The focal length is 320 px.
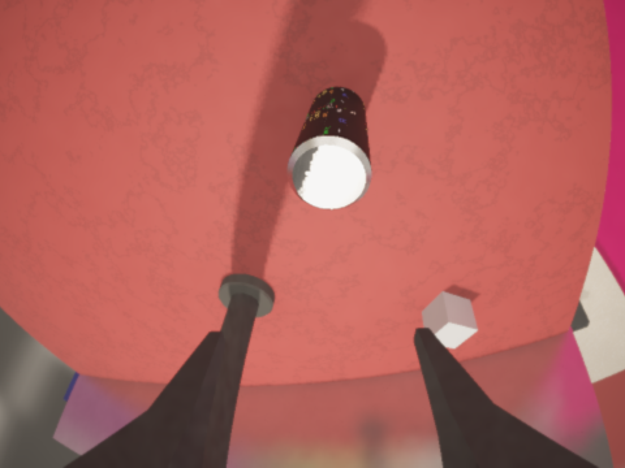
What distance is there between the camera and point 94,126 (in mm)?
324

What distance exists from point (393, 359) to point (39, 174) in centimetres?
73.6

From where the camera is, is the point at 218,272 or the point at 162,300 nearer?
the point at 218,272

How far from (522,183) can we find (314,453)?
0.631 meters

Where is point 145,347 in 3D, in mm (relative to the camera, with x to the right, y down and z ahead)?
(-437, 295, 713)

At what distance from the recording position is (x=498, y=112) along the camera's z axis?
0.875 feet

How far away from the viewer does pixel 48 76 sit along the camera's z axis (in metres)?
0.276

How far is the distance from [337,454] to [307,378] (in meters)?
0.195

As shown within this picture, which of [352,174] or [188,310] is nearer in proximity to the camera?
[352,174]

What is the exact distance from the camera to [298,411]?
0.658 m

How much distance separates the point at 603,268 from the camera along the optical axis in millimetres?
1514

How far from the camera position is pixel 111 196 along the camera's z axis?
1.301 feet

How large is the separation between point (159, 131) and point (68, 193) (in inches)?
9.15

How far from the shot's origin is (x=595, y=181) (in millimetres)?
288

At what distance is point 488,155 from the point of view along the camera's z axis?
0.981 feet

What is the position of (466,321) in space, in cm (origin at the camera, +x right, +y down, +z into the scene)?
(22.4, 12.9, 41.3)

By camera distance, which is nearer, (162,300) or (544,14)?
(544,14)
